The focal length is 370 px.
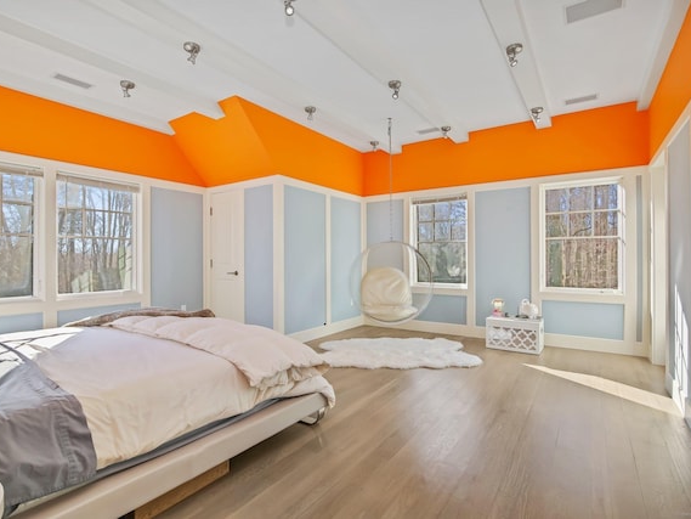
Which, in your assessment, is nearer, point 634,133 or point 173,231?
point 634,133

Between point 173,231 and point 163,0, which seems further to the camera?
point 173,231

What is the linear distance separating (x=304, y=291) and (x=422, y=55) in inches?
120

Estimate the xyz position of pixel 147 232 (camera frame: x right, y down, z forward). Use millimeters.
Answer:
(-2404, -325, 4488)

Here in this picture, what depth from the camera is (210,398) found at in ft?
5.78

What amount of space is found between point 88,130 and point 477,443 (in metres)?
4.75

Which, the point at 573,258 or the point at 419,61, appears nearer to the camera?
the point at 419,61

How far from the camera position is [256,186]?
4.67 m

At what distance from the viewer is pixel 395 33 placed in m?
2.76

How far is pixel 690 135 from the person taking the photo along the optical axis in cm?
224

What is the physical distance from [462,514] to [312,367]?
1083 millimetres

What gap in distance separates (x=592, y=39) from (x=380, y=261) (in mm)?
2913

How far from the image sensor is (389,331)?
535 cm

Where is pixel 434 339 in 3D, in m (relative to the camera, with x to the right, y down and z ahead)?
(1.15, 1.03, 4.71)

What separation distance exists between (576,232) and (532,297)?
0.92 meters

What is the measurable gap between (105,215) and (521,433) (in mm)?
4621

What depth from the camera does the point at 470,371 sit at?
3.49 m

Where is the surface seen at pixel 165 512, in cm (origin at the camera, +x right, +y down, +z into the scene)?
(-79, 111, 161)

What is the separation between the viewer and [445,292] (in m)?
5.19

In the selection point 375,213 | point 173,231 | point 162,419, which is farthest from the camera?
point 375,213

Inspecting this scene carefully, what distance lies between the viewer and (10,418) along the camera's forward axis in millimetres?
1289

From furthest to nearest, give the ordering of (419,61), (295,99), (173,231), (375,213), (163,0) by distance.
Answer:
(375,213), (173,231), (295,99), (419,61), (163,0)

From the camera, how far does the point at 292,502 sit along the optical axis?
166 cm
